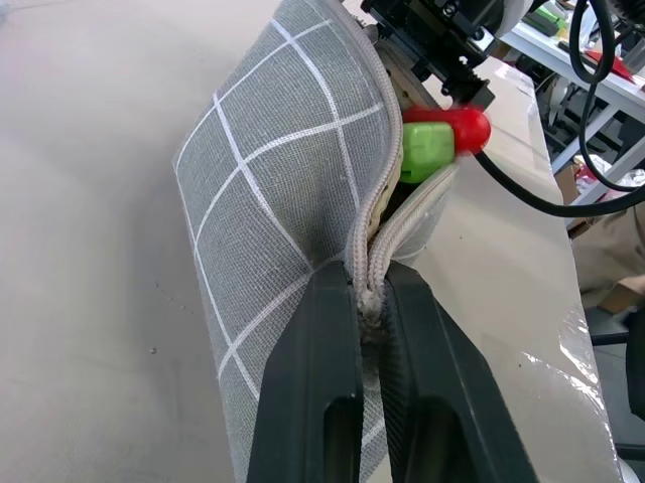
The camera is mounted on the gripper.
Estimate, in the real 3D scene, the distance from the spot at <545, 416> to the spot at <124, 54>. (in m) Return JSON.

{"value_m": 0.307}

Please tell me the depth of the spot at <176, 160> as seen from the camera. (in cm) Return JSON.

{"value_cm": 15.9}

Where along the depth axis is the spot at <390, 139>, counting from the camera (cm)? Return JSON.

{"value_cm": 11.2}

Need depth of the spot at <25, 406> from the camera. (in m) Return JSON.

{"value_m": 0.113}

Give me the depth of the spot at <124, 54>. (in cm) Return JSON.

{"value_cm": 24.0}

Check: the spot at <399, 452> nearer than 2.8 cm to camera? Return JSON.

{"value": false}

